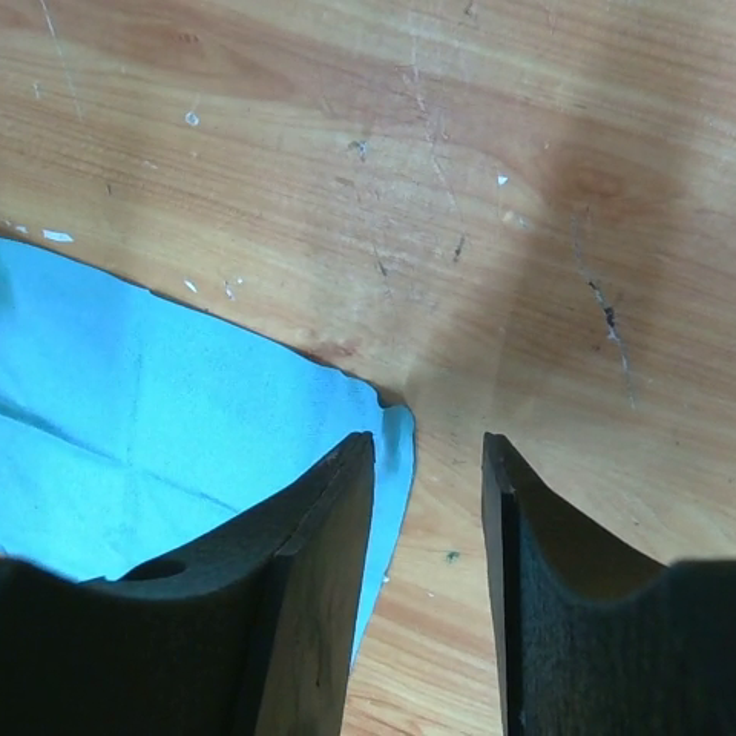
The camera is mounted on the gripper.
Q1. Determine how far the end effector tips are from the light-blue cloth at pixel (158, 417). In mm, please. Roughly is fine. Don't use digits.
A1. Eighty-five millimetres.

